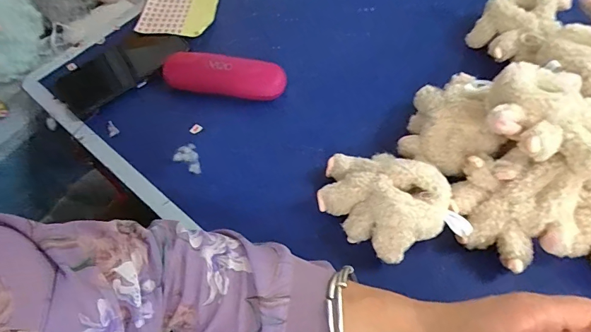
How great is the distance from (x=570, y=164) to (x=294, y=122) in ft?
0.892

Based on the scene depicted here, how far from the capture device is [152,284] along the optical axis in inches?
12.17

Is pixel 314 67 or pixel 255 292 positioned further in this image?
pixel 314 67

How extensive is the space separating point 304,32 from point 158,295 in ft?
1.267

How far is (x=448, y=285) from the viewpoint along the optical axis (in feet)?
1.241

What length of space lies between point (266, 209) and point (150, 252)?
0.140m

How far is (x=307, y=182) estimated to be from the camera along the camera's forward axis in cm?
43.5

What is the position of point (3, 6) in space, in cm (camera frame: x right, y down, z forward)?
(-37.4, -20.4, 51.1)

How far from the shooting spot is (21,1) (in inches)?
20.88

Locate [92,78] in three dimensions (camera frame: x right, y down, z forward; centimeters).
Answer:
(-25.6, -11.0, 50.5)

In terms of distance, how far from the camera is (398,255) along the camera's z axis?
1.181 ft

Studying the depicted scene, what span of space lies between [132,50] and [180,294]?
35.1 cm

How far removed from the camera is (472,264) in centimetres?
38.0

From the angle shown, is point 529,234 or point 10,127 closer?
point 529,234

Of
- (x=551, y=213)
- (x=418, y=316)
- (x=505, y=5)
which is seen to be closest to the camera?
(x=418, y=316)

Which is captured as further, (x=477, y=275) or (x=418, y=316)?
(x=477, y=275)

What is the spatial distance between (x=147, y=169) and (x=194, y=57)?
0.150m

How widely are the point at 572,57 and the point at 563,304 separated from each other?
26.8 centimetres

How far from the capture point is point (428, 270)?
382mm

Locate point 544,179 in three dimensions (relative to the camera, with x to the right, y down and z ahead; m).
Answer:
(0.218, 0.011, 0.350)

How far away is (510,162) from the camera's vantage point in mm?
364

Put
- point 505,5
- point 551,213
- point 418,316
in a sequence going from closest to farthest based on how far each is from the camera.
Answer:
point 418,316 < point 551,213 < point 505,5

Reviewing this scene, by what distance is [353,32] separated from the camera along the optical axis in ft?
1.799
